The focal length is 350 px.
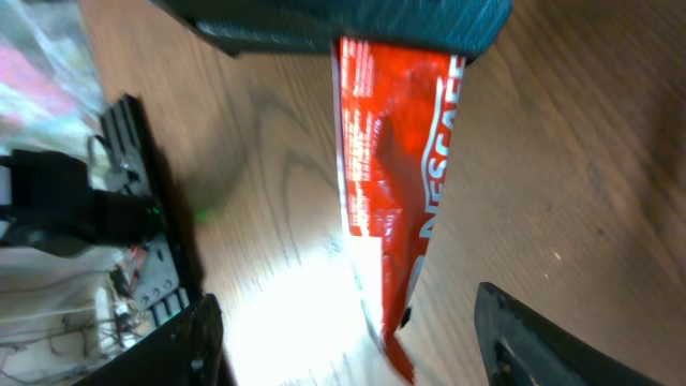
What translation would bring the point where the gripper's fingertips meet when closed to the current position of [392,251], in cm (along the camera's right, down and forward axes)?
(1.4, -2.0, -0.7)

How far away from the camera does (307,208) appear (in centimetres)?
36.7

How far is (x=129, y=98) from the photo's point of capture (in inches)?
19.55

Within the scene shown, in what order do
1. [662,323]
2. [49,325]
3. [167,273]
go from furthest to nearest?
[49,325] > [167,273] > [662,323]

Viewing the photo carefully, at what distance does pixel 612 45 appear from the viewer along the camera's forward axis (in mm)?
290

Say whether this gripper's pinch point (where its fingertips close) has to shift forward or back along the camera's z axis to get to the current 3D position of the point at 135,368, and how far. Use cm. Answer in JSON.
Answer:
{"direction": "back", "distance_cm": 3.4}

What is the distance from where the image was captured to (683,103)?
0.265m

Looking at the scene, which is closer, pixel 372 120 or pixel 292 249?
pixel 372 120

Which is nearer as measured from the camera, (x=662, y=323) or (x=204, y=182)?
(x=662, y=323)

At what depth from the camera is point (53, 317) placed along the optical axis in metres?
1.563

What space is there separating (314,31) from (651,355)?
1.042ft

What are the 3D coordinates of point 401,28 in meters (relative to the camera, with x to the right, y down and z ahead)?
(0.013, -0.034, 0.072)

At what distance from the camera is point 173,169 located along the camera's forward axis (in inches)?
17.84

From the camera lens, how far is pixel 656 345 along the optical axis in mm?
242

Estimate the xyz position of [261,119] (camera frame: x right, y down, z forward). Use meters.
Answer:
(-0.094, -0.085, 0.414)

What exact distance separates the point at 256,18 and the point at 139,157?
440mm

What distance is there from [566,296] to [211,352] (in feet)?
0.904

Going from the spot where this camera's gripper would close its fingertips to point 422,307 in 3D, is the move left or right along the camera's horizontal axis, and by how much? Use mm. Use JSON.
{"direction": "right", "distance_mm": 73}

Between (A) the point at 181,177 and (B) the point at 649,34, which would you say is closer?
(B) the point at 649,34

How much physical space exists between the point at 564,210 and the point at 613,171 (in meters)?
0.048

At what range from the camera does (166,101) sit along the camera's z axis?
48.4 cm

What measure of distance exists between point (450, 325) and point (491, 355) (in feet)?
0.732

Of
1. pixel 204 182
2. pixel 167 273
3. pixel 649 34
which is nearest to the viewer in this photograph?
pixel 649 34

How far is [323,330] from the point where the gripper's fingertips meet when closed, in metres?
0.260

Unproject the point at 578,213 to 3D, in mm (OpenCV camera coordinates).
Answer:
(190, 18, 275)

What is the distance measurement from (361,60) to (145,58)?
0.565 meters

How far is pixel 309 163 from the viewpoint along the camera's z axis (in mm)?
377
